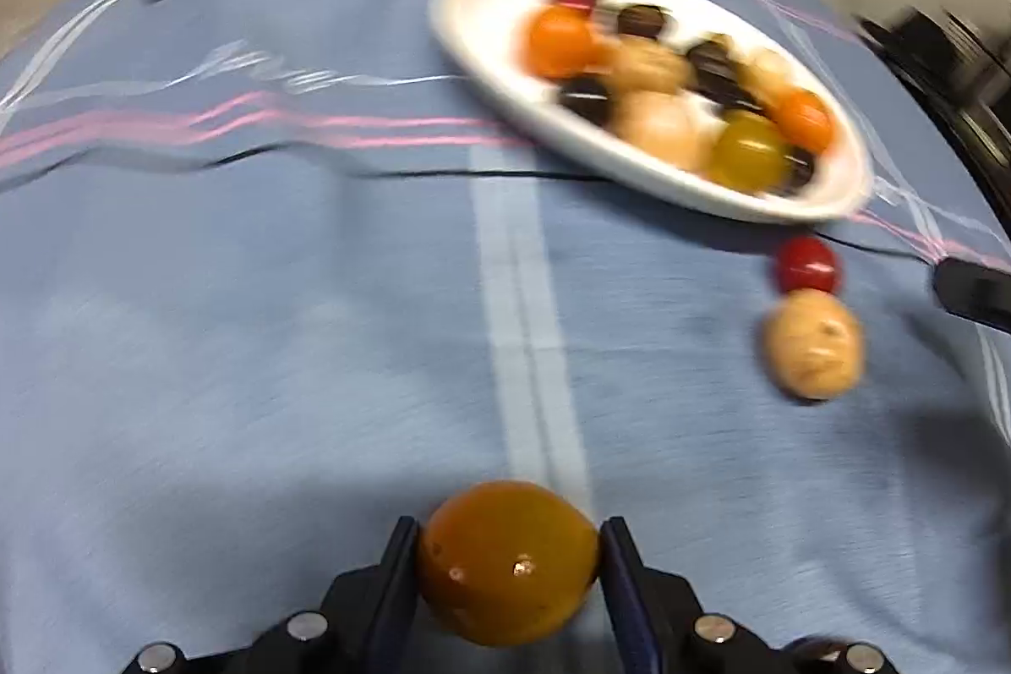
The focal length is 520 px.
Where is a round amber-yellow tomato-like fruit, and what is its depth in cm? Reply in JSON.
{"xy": [507, 562], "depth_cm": 9.9}
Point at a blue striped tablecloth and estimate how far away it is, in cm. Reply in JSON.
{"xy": [256, 368], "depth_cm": 14.8}
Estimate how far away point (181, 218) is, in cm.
16.2
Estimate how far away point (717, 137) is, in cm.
20.0
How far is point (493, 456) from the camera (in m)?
0.154
